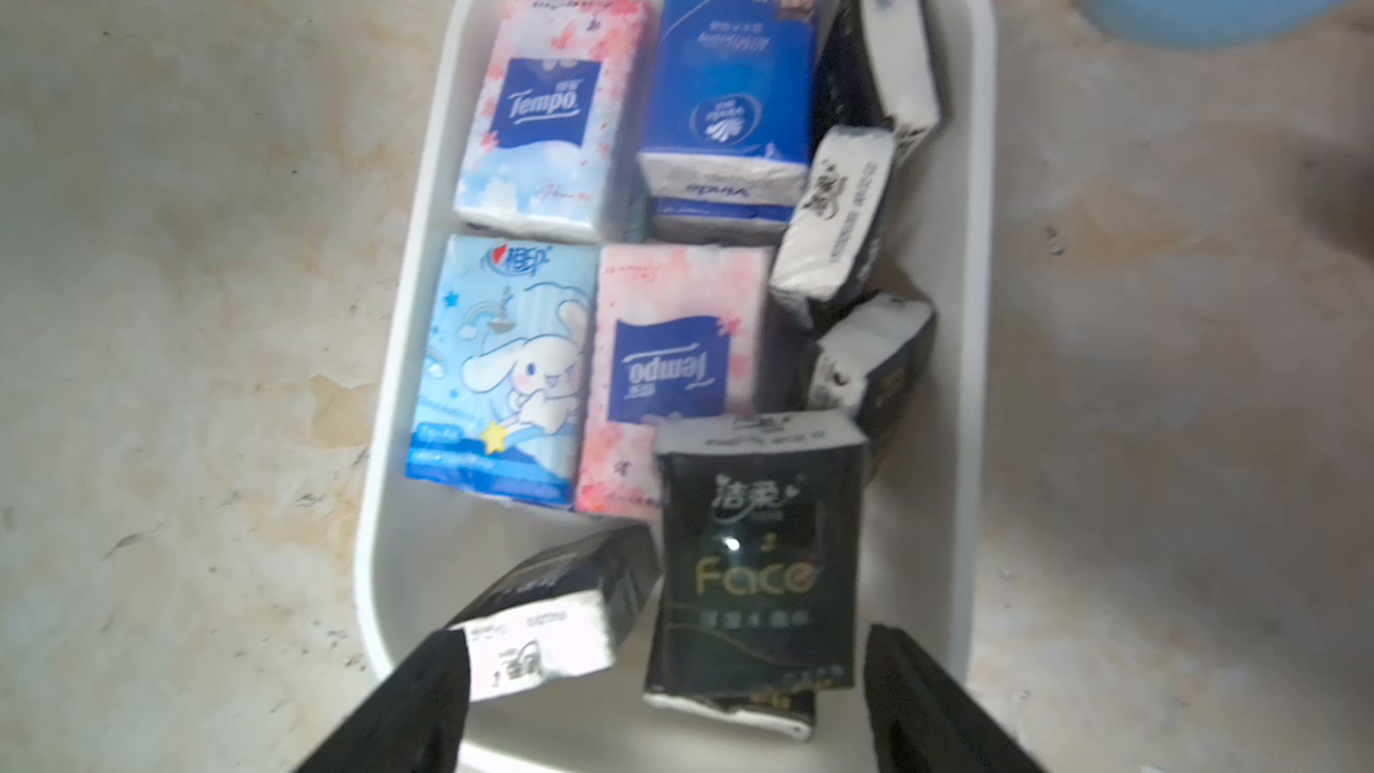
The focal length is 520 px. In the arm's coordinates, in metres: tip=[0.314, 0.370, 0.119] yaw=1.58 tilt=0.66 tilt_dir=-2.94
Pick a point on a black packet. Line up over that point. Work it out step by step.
Black packet: pixel (757, 559)
Where the gripper would land: (661, 626)
Offset right in the picture ≈ 0.021 m
Offset up in the picture ≈ 0.015 m
Picture right, in the arm's axes = (cos(yaw), sin(yaw)) = (cos(1.58), sin(1.58)) = (-0.009, 1.000)
Picture up, in the arm's axes = (-sin(yaw), cos(yaw)) = (-1.000, -0.009)
Move = offset right × picture right + offset up × picture up = 0.021 × (-0.009, 1.000) + 0.015 × (-1.000, -0.009) = (-0.015, 0.021) m
New position = tip + move = (0.314, 0.370) + (-0.015, 0.021) = (0.299, 0.391) m
Length of the move = √((-0.015)² + 0.021²) = 0.026 m
Lined up before the move (within 0.02 m)? 0.026 ≥ 0.02, so no
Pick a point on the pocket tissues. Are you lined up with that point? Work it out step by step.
Pocket tissues: pixel (682, 359)
Where the gripper would land: (661, 626)
Offset right in the picture ≈ 0.004 m
Offset up in the picture ≈ 0.060 m
Picture right, in the arm's axes = (cos(yaw), sin(yaw)) = (cos(1.58), sin(1.58)) = (-0.009, 1.000)
Picture up, in the arm's axes = (-sin(yaw), cos(yaw)) = (-1.000, -0.009)
Move = offset right × picture right + offset up × picture up = 0.004 × (-0.009, 1.000) + 0.060 × (-1.000, -0.009) = (-0.060, 0.003) m
New position = tip + move = (0.314, 0.370) + (-0.060, 0.003) = (0.254, 0.373) m
Length of the move = √((-0.060)² + 0.003²) = 0.060 m
Lined up (within 0.02 m)? 0.060 ≥ 0.02, so no
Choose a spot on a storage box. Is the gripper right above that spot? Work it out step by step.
Storage box: pixel (975, 229)
Where the gripper would land: (661, 626)
Offset right in the picture ≈ 0.079 m
Offset up in the picture ≈ 0.088 m
Picture right, in the arm's axes = (cos(yaw), sin(yaw)) = (cos(1.58), sin(1.58)) = (-0.009, 1.000)
Picture up, in the arm's axes = (-sin(yaw), cos(yaw)) = (-1.000, -0.009)
Move = offset right × picture right + offset up × picture up = 0.079 × (-0.009, 1.000) + 0.088 × (-1.000, -0.009) = (-0.089, 0.078) m
New position = tip + move = (0.314, 0.370) + (-0.089, 0.078) = (0.225, 0.448) m
Length of the move = √((-0.089)² + 0.078²) = 0.118 m
Lined up (within 0.02 m)? 0.118 ≥ 0.02, so no
